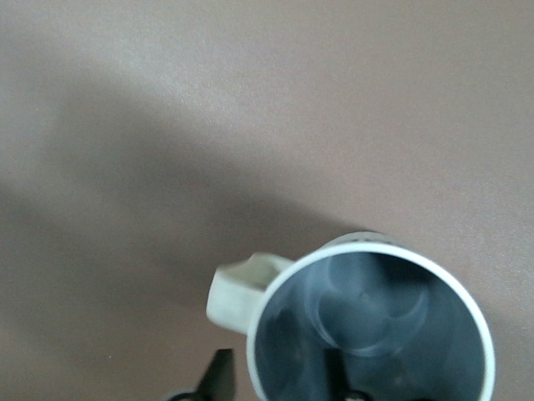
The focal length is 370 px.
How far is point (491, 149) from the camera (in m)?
0.213
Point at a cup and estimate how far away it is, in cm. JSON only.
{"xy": [363, 296], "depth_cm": 20.8}
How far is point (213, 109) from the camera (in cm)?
24.1
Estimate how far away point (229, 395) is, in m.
0.151
